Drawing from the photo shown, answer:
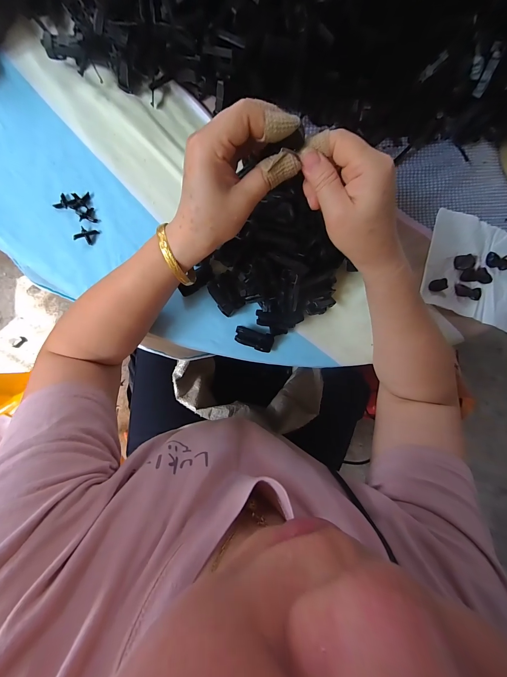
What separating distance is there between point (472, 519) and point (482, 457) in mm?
1289

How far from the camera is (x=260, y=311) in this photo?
0.313m

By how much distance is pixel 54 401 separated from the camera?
0.766ft

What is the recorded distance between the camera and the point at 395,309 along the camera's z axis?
0.879 feet

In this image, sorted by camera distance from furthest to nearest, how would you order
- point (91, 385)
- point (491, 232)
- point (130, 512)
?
point (491, 232) > point (91, 385) > point (130, 512)

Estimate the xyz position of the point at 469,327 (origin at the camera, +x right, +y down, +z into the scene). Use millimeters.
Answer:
(296, -15, 375)

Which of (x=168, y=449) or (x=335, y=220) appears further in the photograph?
(x=168, y=449)

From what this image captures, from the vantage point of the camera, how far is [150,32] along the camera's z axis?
11.38 inches

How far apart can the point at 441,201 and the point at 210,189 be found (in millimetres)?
360

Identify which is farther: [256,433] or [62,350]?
[256,433]

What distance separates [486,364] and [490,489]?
55.5 cm

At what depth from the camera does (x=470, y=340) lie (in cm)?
124.4

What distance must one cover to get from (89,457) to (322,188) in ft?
0.894

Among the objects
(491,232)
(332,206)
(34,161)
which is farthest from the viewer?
(491,232)

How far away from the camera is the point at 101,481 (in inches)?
7.85

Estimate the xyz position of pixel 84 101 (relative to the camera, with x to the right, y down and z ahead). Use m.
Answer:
(-0.210, -0.294, 0.339)

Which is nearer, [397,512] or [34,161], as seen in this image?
[397,512]

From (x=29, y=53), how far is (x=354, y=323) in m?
0.526

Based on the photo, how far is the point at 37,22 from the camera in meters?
0.327

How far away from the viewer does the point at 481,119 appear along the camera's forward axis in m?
0.360

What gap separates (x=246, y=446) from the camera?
324 mm

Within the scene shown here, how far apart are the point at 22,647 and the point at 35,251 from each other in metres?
0.351

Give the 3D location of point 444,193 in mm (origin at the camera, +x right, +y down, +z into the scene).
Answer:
(270, -205, 385)
